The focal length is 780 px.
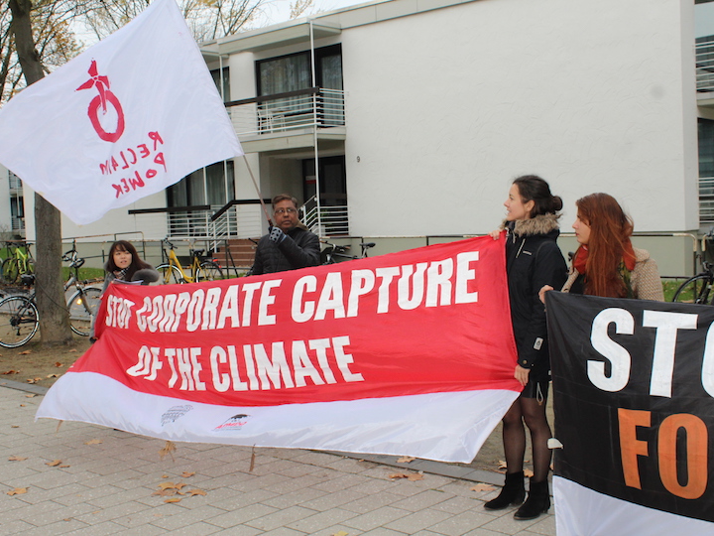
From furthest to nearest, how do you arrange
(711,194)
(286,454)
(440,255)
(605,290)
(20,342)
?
(711,194), (20,342), (286,454), (440,255), (605,290)

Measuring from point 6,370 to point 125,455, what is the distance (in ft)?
16.3

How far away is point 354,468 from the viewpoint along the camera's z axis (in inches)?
222

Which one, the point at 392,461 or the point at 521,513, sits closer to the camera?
the point at 521,513

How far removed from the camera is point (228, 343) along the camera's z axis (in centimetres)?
575

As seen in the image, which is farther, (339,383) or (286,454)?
(286,454)

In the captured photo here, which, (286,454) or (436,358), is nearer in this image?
(436,358)

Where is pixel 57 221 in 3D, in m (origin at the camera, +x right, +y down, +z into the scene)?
(-4.30, -0.66, 11.17)

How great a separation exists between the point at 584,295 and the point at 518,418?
3.34 ft

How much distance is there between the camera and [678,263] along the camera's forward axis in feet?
53.2

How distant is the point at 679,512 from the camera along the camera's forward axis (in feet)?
11.0

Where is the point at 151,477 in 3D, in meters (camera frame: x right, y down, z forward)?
(-1.48, 1.50, 5.59)

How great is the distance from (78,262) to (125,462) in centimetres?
1071

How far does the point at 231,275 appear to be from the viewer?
68.5ft

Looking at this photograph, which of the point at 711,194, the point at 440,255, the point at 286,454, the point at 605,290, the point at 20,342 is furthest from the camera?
the point at 711,194

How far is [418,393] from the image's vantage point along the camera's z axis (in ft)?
15.5

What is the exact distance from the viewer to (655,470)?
136 inches

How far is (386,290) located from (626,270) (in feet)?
5.00

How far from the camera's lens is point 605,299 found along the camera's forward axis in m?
3.75

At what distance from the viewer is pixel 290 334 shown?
5414 mm

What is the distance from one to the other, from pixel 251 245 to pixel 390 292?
63.4ft

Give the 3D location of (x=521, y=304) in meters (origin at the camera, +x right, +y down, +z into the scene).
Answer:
(0.94, 0.21, 4.45)

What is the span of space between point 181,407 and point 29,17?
8013 mm
